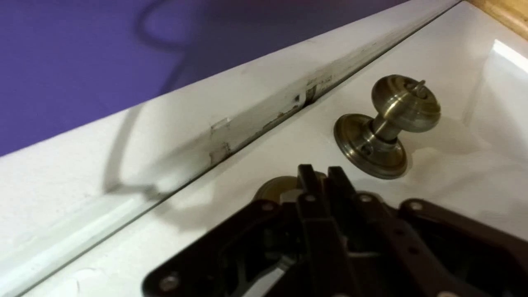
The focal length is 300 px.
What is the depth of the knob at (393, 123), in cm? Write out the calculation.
True span: about 7.7 cm
Endpoints: (353, 163), (429, 89)
Span in pixels = sqrt((429 - 353)^2 + (163 - 89)^2) = 106 px
Distance = focal length * true span / span in pixels = 300 * 7.7 / 106 = 21.8 cm
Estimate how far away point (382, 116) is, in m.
0.22
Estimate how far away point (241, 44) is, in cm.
28.2
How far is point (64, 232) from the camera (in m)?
0.12
